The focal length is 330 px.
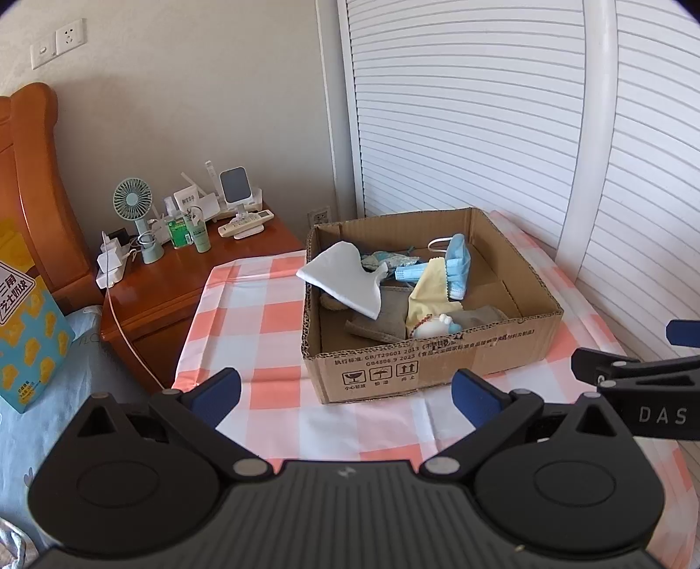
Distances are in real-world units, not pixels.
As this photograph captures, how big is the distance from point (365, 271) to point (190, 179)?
63.5 centimetres

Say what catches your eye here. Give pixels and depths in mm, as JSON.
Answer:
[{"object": "pink-and-white checked cloth", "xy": [258, 333], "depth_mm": 395}, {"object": "wooden nightstand", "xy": [175, 276], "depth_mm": 619}, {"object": "small white-and-blue plush toy", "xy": [433, 326], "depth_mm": 292}, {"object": "green fan", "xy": [134, 201], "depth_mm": 612}, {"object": "yellow cloth", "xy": [427, 298], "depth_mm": 365}, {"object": "open cardboard box", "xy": [438, 363], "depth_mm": 280}]

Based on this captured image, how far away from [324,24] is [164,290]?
2.787 ft

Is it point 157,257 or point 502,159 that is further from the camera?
point 157,257

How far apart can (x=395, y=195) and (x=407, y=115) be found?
0.811ft

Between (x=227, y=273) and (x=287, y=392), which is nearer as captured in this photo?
(x=287, y=392)

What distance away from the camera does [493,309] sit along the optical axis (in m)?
0.349

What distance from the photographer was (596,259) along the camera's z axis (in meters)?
0.383

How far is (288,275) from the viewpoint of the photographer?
0.482 meters

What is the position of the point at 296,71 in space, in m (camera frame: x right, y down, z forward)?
(-0.144, -0.647, 0.790)

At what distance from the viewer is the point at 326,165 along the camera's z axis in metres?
1.011

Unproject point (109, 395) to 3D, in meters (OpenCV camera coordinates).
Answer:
(-0.072, 0.031, 0.076)

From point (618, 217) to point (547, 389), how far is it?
0.269m

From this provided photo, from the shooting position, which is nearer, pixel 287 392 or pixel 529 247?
pixel 287 392

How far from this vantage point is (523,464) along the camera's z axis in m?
0.053

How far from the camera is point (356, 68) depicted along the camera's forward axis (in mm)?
773

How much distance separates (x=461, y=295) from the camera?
1.207 ft

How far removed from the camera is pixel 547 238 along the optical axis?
49.5cm
